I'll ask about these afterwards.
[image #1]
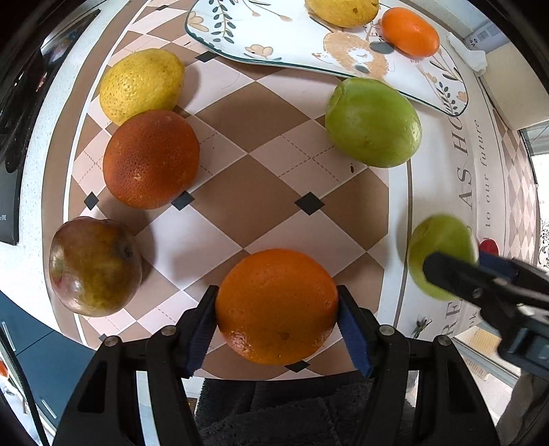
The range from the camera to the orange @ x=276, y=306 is 8.8cm.
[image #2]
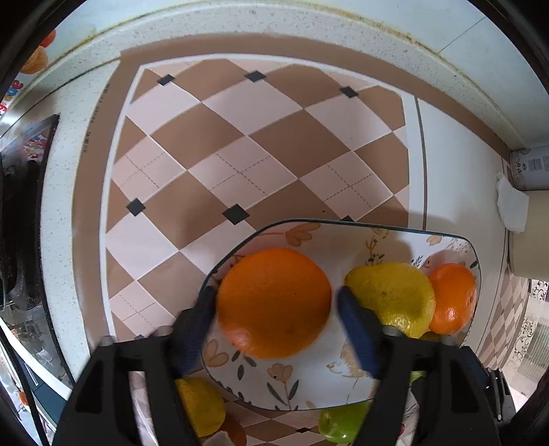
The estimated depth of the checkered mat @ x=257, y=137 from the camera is 14.6cm.
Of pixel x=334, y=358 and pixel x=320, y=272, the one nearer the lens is pixel x=320, y=272.
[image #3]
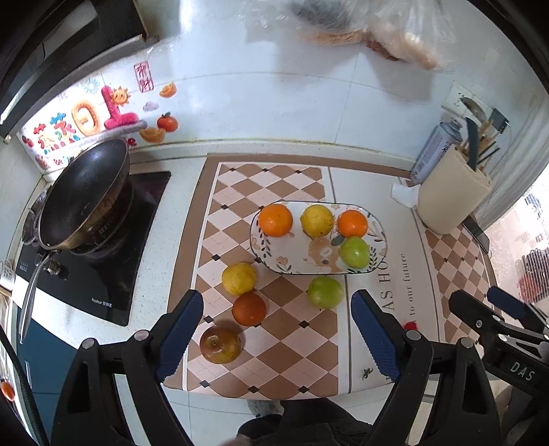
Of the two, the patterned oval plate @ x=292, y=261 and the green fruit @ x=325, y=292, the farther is the patterned oval plate.
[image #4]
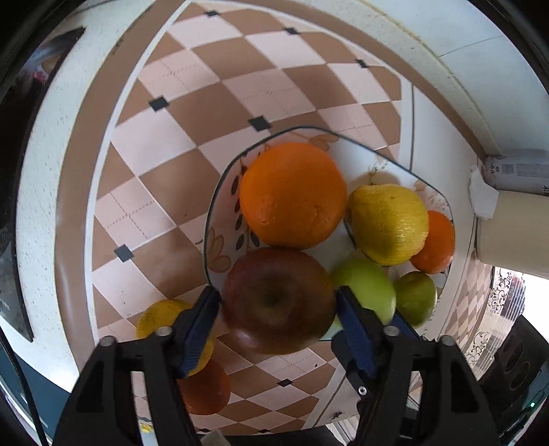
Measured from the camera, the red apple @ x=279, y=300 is 9.1cm away.
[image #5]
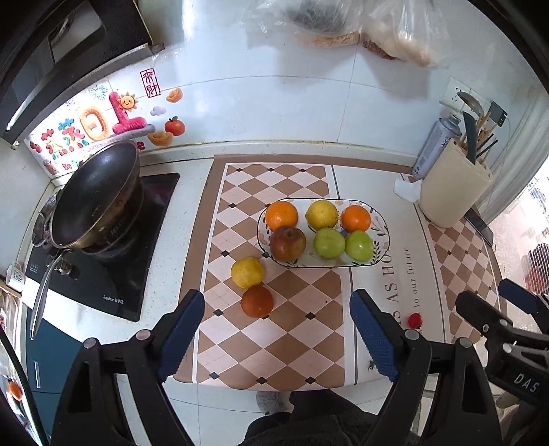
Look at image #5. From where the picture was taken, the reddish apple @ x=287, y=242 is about 35.7cm away.
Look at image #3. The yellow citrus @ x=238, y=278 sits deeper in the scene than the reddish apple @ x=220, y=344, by 5.7cm.
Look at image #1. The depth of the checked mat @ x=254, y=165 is 12.8cm.
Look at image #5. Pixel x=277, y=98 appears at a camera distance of 42.6cm.
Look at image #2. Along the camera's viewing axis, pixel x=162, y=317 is 14.7cm out.
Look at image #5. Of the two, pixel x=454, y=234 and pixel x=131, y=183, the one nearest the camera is pixel x=131, y=183.
